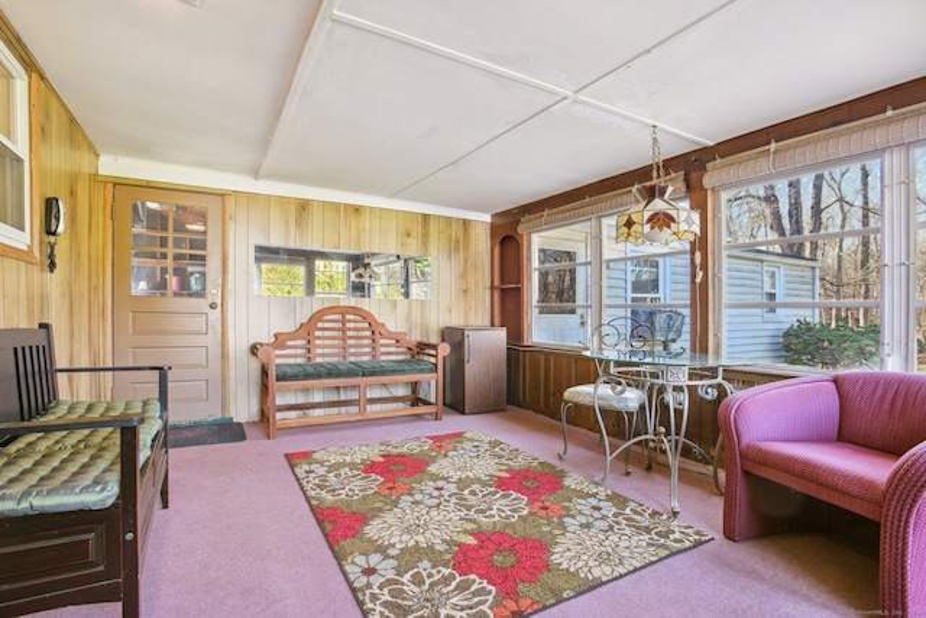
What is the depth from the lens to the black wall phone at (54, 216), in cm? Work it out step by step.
Opposite edges: (55, 196), (55, 236)
Real size across the line of sight ≈ 21.5 cm
Size in pixels = 236 - 196 = 40 px
Focal length ≈ 450 px
Depth = focal length · real size / size in pixels = 450 · 21.5 / 40 = 241.9 cm
